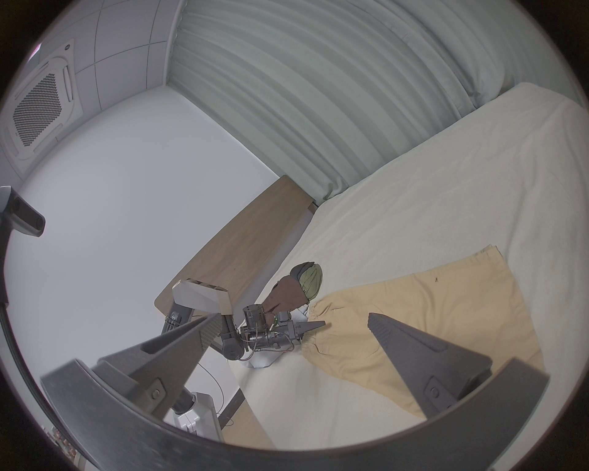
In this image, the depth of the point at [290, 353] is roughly 42.3 cm.
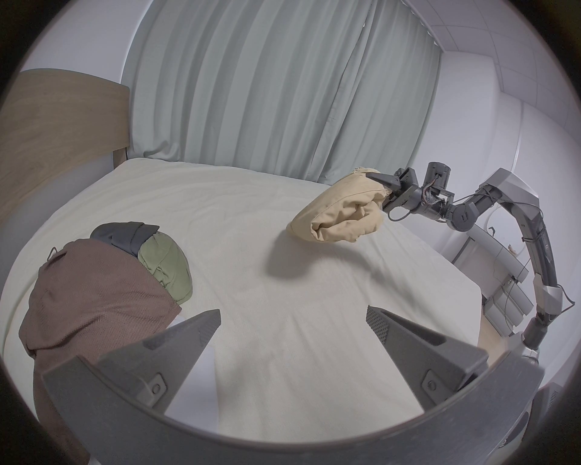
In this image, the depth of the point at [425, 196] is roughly 26.4 cm.
